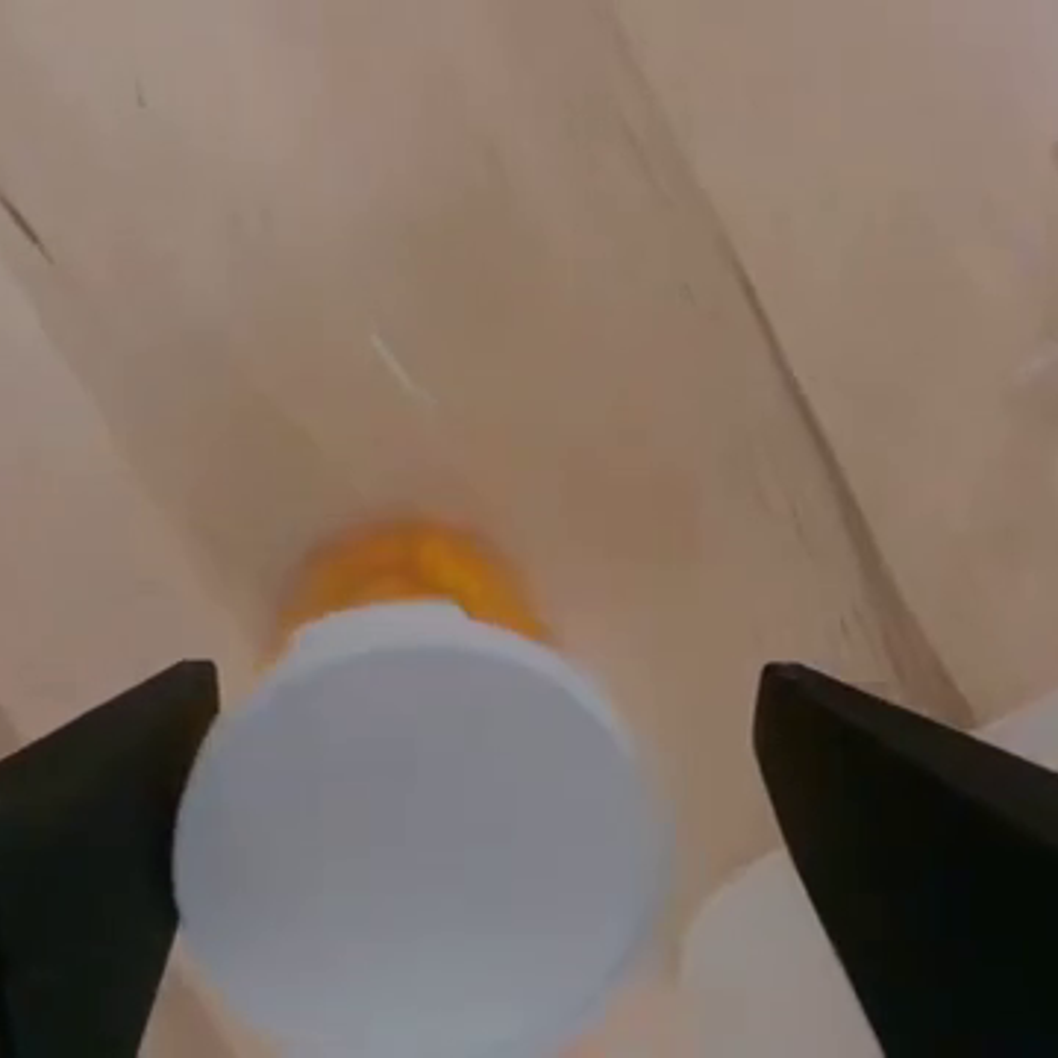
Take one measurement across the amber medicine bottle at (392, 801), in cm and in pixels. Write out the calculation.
Actual span ≈ 3.7 cm
Endpoints: (228, 710), (642, 940)
Span in pixels = √((642 - 228)² + (940 - 710)²) = 474 px
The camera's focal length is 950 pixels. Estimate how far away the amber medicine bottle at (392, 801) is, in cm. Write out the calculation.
Depth = focal length · actual span / span in pixels = 950 · 3.7 / 474 = 7.4 cm
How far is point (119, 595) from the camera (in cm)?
14.8
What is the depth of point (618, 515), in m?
0.14
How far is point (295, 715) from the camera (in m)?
0.07
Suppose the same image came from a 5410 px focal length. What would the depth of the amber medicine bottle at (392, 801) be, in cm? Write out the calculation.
Depth = focal length · actual span / span in pixels = 5410 · 3.7 / 474 = 42.2 cm
